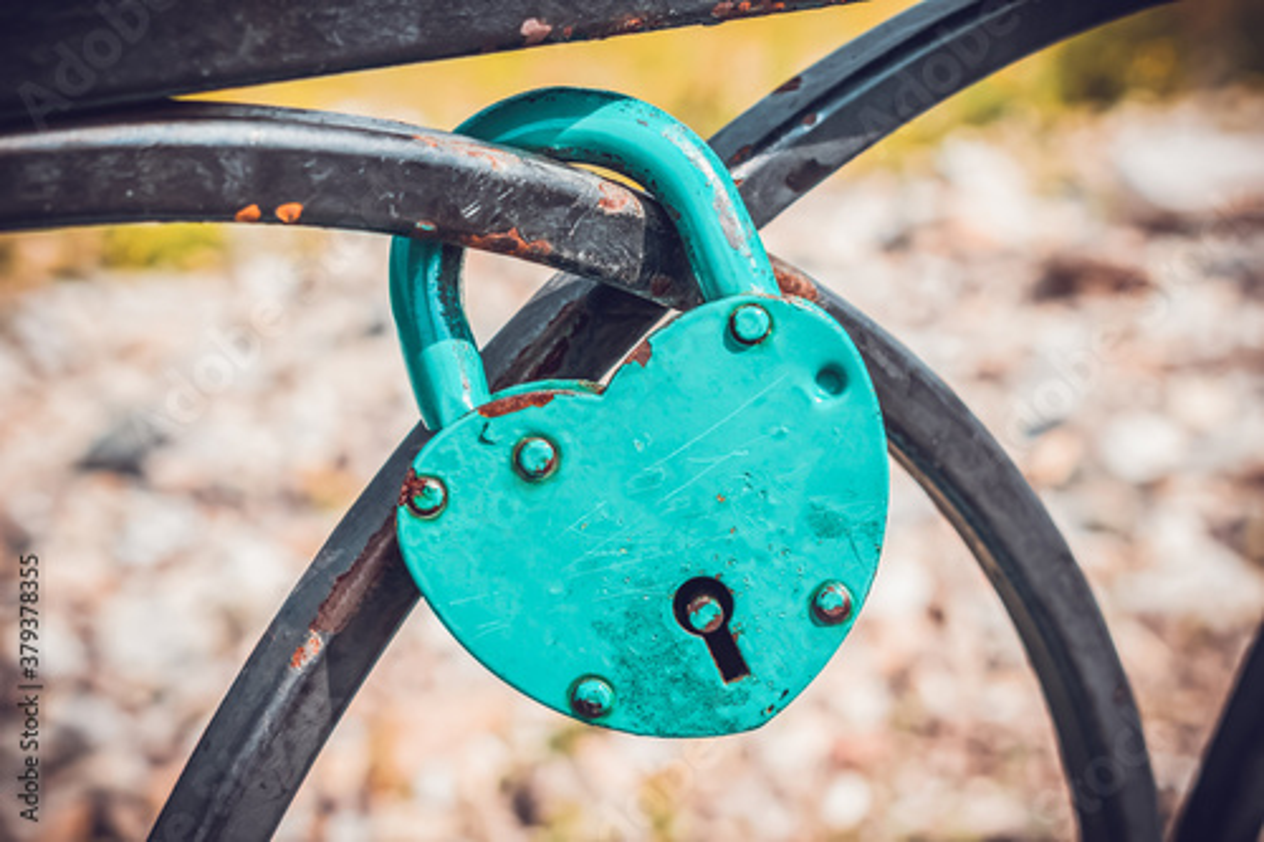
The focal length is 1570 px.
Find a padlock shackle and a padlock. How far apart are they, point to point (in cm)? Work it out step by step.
Padlock shackle: pixel (585, 145), depth ~ 24.7 cm
Padlock: pixel (645, 469), depth ~ 24.1 cm
Difference in the image plane ~ 5.2 cm
Depth difference = 24.7 - 24.1 = 0.6 cm
Total distance = sqrt(difference in the image plane**2 + depth difference**2) = sqrt(5.2**2 + 0.6**2) = 5.2 cm
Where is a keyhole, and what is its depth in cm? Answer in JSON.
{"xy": [711, 623], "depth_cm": 24.6}
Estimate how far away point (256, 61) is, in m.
0.22
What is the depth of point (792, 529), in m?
0.25
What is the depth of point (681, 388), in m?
0.24
